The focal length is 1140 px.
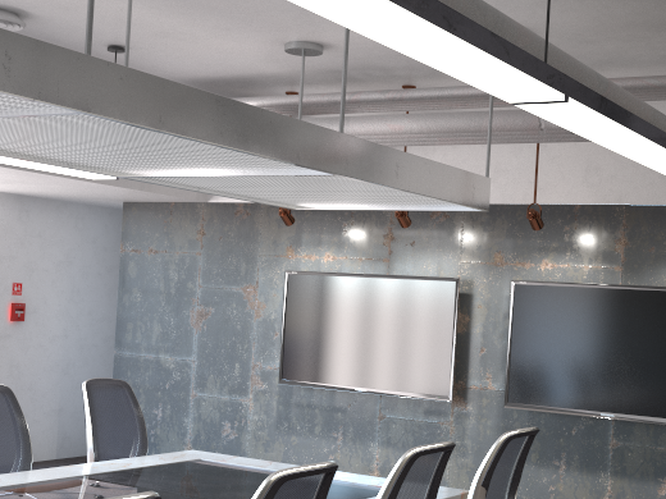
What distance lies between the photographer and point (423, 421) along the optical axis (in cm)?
891

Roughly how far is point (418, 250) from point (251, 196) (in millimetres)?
2549

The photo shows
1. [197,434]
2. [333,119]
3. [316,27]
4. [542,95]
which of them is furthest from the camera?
[197,434]

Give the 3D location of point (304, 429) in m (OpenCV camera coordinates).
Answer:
(-0.24, 1.51, 9.49)

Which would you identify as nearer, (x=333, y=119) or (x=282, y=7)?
(x=282, y=7)

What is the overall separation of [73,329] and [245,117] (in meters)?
7.31

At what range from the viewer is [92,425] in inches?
262

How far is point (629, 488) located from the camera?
800cm

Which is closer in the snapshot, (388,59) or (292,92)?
(388,59)

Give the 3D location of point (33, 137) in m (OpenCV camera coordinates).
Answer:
(-1.23, -0.46, 4.71)

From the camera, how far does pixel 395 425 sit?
9.04 metres

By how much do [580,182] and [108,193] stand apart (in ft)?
13.4

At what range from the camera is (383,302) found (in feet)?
29.6

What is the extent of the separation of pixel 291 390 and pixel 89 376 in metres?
2.94

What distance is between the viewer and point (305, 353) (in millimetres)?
9387

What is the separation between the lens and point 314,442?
9.43 m

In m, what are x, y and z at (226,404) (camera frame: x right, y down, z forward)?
(-0.94, 1.37, 9.94)

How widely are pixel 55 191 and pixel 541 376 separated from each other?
454 cm

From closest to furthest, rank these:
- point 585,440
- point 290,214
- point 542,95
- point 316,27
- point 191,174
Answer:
point 542,95, point 191,174, point 316,27, point 585,440, point 290,214

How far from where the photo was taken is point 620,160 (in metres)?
8.22

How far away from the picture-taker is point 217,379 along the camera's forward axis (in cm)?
1001

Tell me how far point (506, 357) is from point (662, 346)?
1176mm

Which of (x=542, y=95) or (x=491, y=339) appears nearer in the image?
(x=542, y=95)
